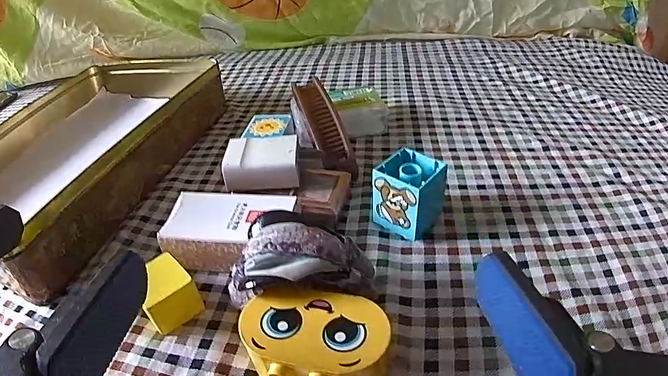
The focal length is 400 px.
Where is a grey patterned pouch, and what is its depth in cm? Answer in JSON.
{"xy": [299, 257], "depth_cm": 16.0}
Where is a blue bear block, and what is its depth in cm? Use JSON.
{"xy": [407, 192], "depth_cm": 20.5}
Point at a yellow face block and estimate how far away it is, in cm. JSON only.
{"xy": [316, 338], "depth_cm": 14.1}
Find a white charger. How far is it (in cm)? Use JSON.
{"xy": [260, 162], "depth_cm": 24.2}
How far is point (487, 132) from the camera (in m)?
0.32
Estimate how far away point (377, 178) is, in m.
0.22
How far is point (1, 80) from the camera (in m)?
0.58
